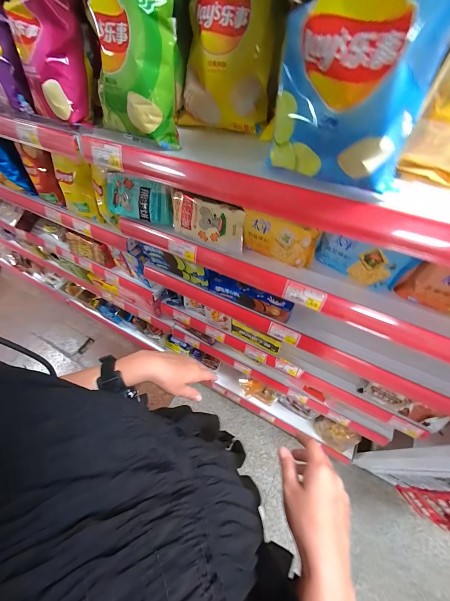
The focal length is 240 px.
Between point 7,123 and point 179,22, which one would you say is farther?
point 7,123

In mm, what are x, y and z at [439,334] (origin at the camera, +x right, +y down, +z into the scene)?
(347, 55, 390)

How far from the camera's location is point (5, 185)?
769 millimetres

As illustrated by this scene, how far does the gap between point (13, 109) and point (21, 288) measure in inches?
64.42

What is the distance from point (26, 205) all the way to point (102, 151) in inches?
21.95

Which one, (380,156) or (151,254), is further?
(151,254)

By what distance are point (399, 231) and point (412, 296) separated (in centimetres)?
17.0

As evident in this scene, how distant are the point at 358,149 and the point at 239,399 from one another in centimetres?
111.4

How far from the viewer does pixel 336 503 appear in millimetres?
270

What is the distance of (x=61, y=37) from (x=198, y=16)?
208 millimetres

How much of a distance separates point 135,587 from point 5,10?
673 mm

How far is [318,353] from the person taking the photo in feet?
1.921

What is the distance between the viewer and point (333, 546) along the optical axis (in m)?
0.241

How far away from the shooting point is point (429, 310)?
1.294 ft

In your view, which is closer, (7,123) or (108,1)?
(108,1)

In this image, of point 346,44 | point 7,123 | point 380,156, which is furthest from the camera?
point 7,123

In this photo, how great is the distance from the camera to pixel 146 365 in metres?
0.382

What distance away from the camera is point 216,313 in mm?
754

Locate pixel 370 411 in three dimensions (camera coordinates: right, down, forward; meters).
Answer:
(0.419, 0.319, 0.691)

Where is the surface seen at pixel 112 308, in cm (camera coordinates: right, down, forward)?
(-63.3, 4.6, 135.8)

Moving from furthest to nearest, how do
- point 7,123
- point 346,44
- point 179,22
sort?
point 7,123
point 179,22
point 346,44

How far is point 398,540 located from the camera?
0.919 metres

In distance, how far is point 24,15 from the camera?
13.71 inches
